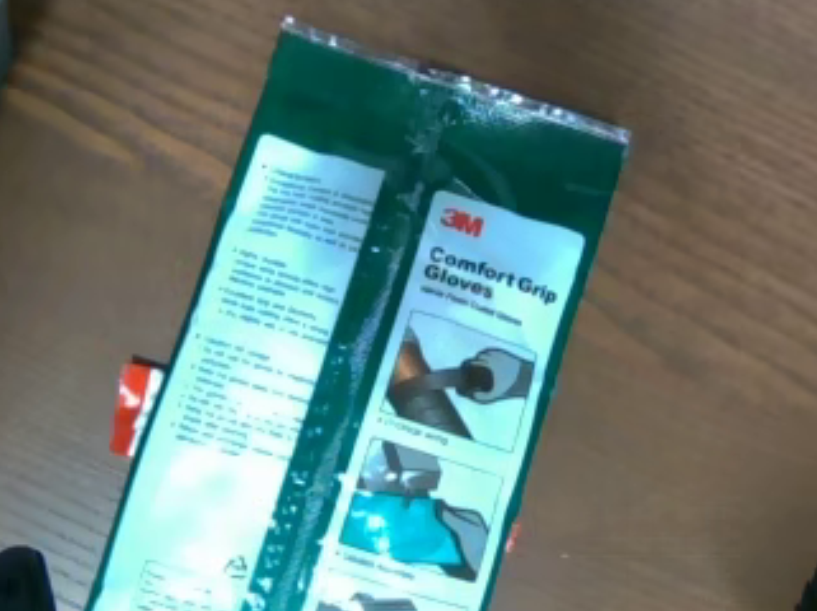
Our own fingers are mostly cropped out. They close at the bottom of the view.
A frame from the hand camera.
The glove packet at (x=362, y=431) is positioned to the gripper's left.
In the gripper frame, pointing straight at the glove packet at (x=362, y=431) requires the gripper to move down.
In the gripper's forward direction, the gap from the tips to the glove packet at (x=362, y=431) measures 173 mm.
